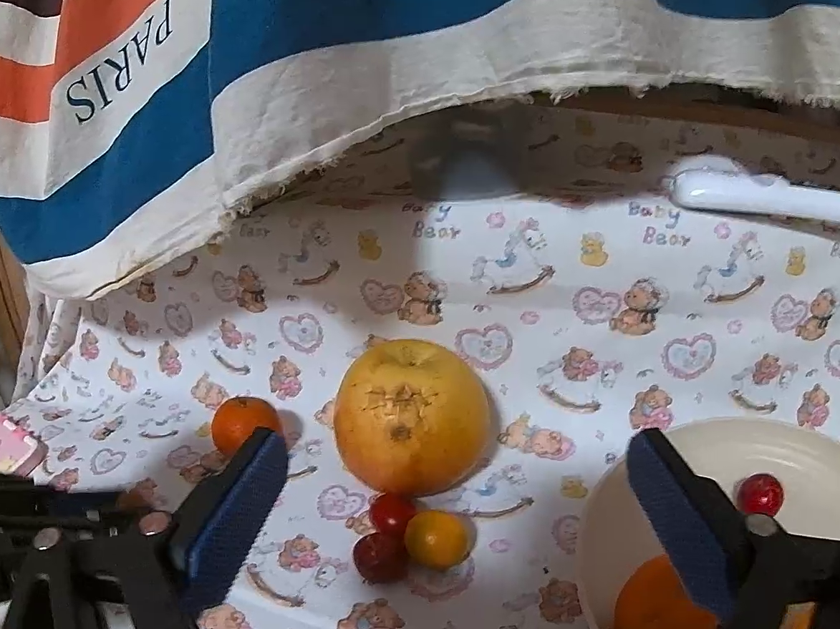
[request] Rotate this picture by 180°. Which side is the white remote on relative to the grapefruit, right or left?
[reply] left
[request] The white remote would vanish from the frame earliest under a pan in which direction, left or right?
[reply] left
